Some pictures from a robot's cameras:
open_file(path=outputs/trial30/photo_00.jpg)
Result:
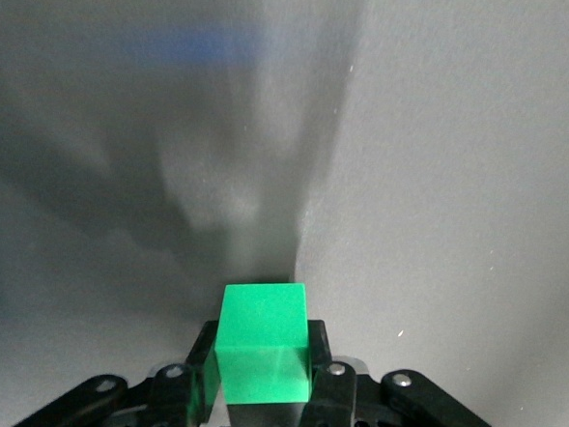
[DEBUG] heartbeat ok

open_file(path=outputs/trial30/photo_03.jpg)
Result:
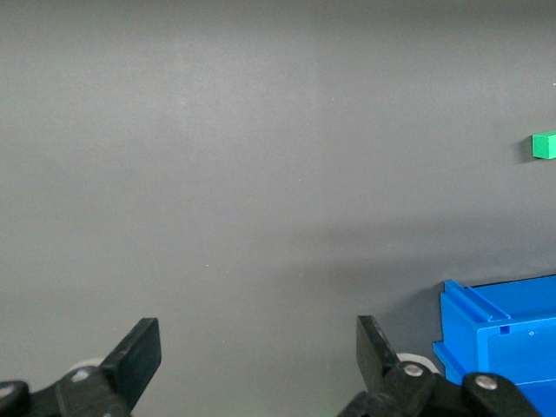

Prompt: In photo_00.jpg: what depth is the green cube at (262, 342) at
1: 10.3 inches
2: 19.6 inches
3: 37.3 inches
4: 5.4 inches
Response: 4

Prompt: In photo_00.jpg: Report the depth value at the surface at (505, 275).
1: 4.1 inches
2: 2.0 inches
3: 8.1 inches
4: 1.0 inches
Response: 3

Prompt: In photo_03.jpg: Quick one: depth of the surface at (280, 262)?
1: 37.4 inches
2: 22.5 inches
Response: 2

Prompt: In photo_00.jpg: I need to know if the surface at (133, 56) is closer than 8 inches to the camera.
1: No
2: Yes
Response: 2

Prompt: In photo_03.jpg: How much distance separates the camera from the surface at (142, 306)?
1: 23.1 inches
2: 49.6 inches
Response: 1

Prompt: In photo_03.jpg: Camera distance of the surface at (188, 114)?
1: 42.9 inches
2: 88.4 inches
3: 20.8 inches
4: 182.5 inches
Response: 3

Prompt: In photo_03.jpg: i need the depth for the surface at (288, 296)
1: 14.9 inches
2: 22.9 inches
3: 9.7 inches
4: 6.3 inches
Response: 2

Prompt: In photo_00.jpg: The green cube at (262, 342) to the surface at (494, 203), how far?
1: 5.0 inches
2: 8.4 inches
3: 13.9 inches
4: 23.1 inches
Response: 1

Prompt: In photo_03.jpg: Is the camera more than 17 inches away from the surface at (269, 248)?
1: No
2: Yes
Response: 2

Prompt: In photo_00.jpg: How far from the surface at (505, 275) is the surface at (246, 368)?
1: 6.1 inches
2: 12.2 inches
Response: 1

